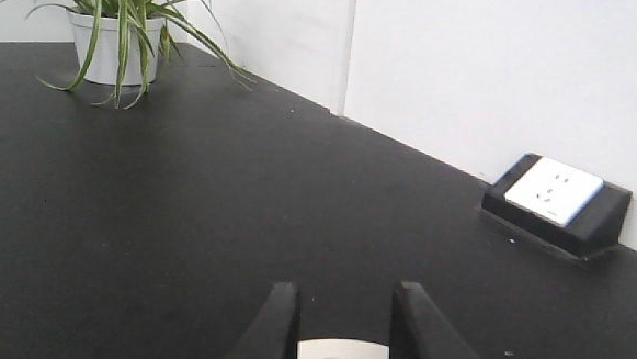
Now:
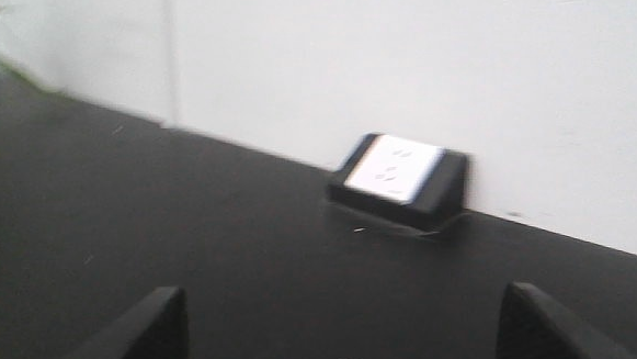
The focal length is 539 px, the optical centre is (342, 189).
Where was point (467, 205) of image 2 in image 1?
[621, 240]
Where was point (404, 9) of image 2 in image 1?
[593, 44]
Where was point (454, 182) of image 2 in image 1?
[612, 216]
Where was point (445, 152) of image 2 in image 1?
[605, 184]
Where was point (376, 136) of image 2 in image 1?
[536, 158]
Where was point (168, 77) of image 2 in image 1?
[342, 71]
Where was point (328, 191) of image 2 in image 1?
[483, 200]
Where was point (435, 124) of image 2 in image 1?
[602, 157]
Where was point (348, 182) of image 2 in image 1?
[506, 196]
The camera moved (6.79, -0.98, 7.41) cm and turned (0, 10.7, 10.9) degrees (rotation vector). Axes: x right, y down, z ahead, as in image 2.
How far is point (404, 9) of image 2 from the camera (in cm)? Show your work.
Same point in image 1: (593, 44)
Lens distortion: small
Without the rotation = (593, 44) rotated by (0, -10.7, -10.9) degrees = (450, 20)
Disparity in x = 450 - 404 = 46 px
Pixels from centre = 450 - 342 = 108 px
Depth = (focal length * move right - pixels from centre * move ahead) / disparity = (539 * 6.79 - 108 * 7.41) / 46 = (3659.81 - 800.28) / 46 = 2859.53 / 46 = 62.2 cm
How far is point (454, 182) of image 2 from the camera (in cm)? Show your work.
Same point in image 1: (612, 216)
Lens distortion: small
Without the rotation = (612, 216) rotated by (0, -10.7, -10.9) degrees = (496, 175)
Disparity in x = 496 - 454 = 42 px
Pixels from centre = 496 - 342 = 154 px
Depth = (focal length * move right - pixels from centre * move ahead) / disparity = (539 * 6.79 - 154 * 7.41) / 42 = (3659.81 - 1141.14) / 42 = 2518.67 / 42 = 60.0 cm
